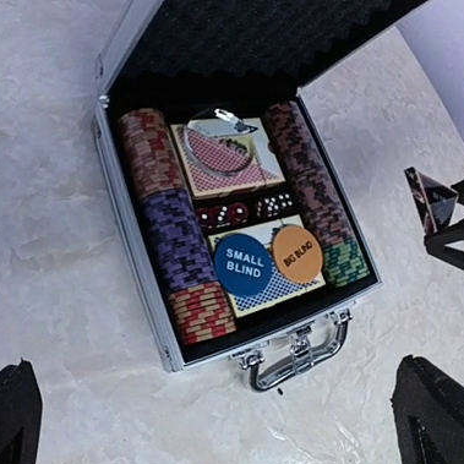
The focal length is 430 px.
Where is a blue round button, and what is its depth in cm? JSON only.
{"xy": [241, 258], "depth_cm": 31.7}
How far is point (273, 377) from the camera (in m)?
0.304
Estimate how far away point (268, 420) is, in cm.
29.6
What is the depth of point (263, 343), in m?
0.291
